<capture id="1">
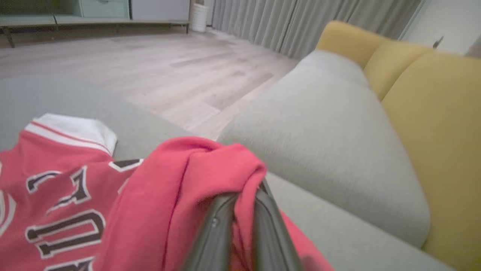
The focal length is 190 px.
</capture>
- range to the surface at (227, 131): 493 mm
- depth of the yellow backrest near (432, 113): 628 mm
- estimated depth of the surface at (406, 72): 1006 mm
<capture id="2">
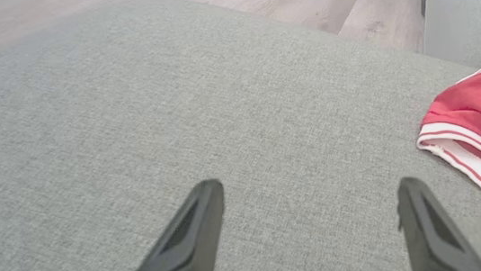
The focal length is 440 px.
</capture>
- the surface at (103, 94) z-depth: 307 mm
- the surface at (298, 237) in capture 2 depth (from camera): 208 mm
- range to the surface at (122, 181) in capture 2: 237 mm
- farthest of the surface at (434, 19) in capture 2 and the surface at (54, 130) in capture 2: The surface at (434, 19) in capture 2
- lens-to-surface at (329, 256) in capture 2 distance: 200 mm
